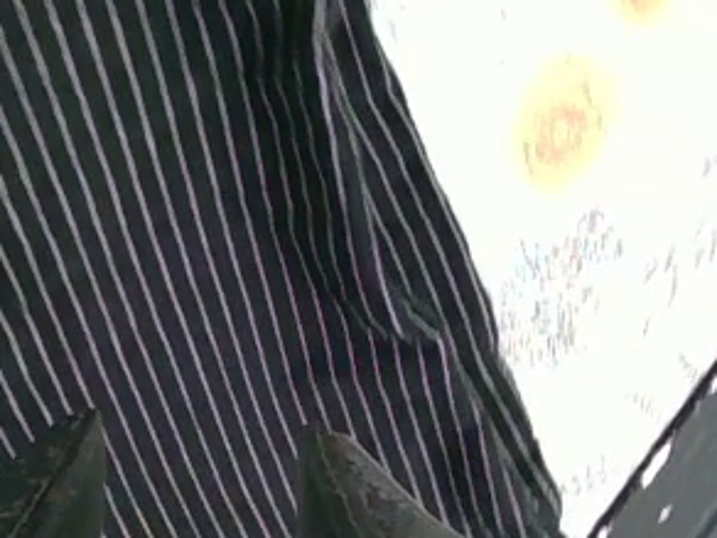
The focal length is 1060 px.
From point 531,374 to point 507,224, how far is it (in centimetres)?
4.7

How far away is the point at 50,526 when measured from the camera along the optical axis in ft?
0.324

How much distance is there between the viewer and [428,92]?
24.9 centimetres

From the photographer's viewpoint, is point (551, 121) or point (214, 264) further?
point (551, 121)

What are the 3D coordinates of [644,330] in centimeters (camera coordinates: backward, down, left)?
(-31.8, 1.8, -8.1)

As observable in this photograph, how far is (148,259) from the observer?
214mm

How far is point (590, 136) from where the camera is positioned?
0.282 meters

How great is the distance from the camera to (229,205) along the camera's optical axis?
0.724 feet

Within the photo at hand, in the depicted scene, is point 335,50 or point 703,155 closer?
point 335,50

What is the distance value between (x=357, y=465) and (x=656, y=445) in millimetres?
241

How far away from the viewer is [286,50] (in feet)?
0.714

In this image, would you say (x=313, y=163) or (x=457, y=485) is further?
(x=457, y=485)

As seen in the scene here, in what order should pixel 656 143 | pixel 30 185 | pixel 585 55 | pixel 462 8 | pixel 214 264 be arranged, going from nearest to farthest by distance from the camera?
pixel 30 185, pixel 214 264, pixel 462 8, pixel 585 55, pixel 656 143

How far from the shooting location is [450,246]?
25.5 cm

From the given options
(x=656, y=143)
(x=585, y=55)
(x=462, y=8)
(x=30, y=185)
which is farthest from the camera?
(x=656, y=143)

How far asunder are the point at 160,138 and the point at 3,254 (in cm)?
3.8

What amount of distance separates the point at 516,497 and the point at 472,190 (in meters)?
0.088

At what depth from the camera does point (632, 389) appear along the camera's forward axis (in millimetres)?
324

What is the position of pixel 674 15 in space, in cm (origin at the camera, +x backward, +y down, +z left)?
(-28.6, -6.4, -7.9)

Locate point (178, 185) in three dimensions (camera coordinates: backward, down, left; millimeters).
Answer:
(-213, -17, 37)

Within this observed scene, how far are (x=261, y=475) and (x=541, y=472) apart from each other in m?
0.093

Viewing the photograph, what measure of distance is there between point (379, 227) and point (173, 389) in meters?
0.060

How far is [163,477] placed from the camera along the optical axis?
23.1 cm
